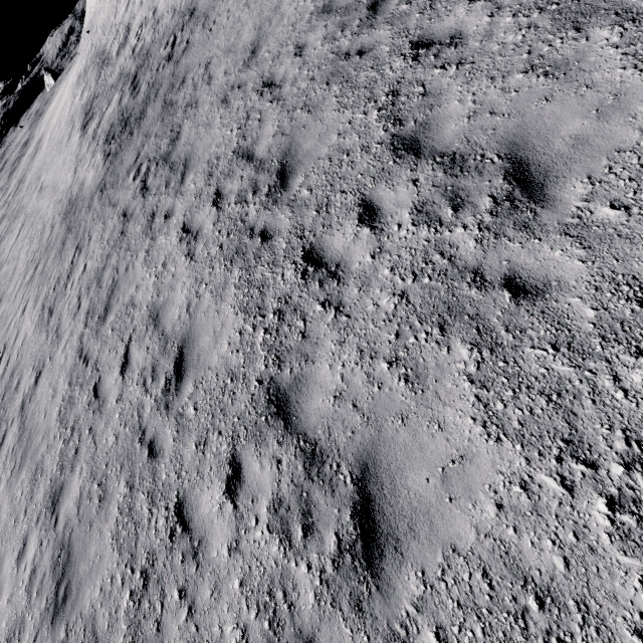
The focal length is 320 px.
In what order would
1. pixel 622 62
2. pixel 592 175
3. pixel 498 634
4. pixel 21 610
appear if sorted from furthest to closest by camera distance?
pixel 21 610 → pixel 622 62 → pixel 592 175 → pixel 498 634

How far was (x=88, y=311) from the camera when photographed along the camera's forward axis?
349 inches

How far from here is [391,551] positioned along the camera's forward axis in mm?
3021

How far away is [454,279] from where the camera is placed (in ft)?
11.9

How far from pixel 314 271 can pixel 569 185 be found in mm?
3123

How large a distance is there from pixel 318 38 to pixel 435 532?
375 inches

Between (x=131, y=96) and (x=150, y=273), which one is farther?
(x=131, y=96)

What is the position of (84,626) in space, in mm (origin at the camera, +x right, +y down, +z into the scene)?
(-3504, 4516, 4762)

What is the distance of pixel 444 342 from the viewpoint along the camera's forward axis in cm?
344

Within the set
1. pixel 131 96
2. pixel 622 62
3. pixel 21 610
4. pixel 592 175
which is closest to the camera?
pixel 592 175

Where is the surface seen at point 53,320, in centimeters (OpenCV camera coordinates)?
(-846, -2, 1016)

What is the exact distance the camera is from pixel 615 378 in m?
2.62

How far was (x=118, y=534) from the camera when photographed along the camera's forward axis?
200 inches

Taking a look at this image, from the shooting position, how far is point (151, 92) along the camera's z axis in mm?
13375

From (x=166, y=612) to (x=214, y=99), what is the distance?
11527 millimetres

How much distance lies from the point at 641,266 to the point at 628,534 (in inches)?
84.2

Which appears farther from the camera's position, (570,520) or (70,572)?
(70,572)

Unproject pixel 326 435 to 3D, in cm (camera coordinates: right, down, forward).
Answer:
(5, 134, 379)

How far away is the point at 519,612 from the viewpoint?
243cm

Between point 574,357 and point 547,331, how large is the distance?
306mm

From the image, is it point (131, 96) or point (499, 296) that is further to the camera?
point (131, 96)

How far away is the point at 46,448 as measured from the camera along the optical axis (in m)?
7.39

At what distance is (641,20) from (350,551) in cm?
651
